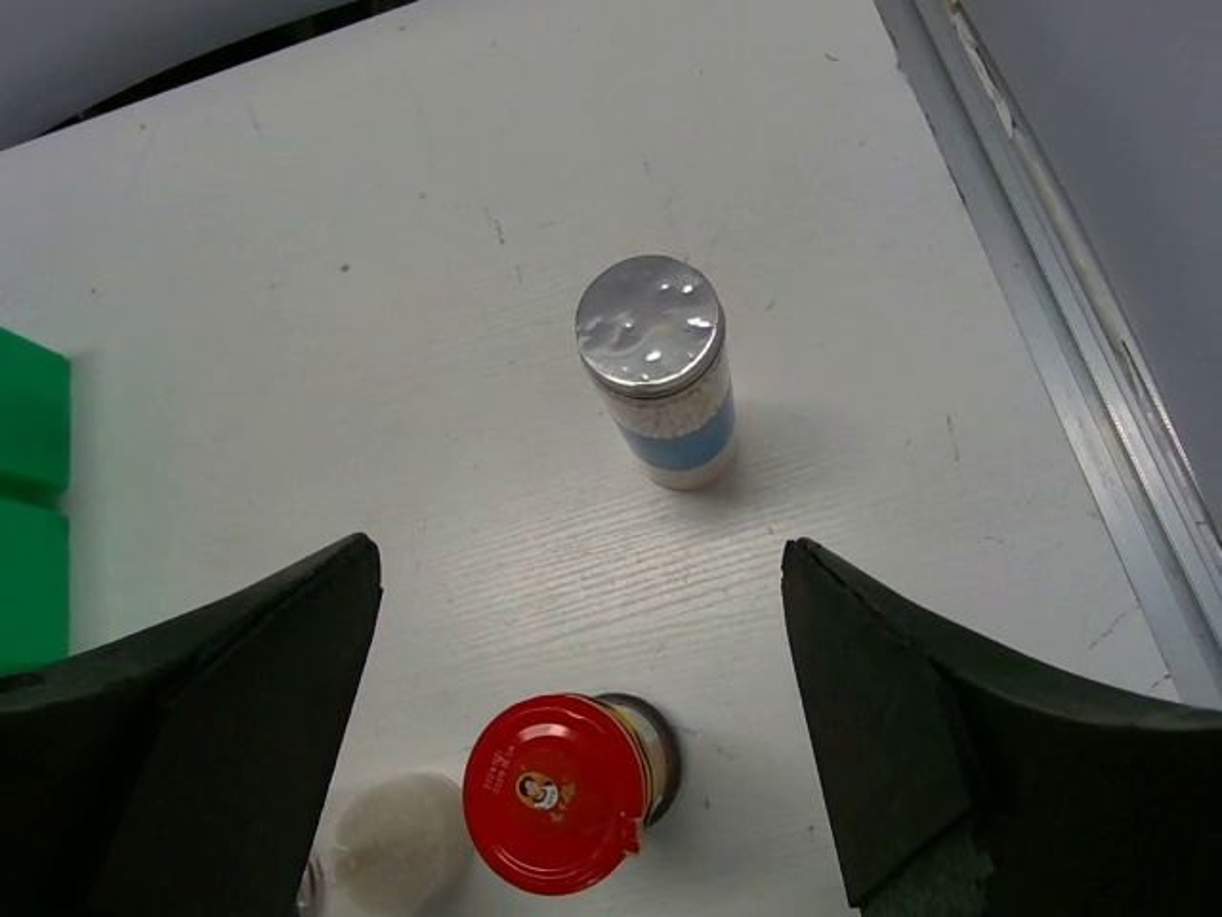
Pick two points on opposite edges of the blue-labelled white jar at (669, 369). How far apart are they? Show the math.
Actual size ≈ 5.0 cm
Edges: (608, 400), (724, 342)
Size in pixels = sqrt((724 - 608)^2 + (400 - 342)^2) = 130 px
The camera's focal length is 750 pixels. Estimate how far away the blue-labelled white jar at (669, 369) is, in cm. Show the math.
Depth = focal length * actual size / size in pixels = 750 * 5.0 / 130 = 28.8 cm
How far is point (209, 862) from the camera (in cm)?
8.8
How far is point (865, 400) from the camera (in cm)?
41.2
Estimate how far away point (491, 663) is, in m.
0.413
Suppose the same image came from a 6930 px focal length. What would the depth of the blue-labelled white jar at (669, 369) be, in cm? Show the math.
Depth = focal length * actual size / size in pixels = 6930 * 5.0 / 130 = 266.5 cm
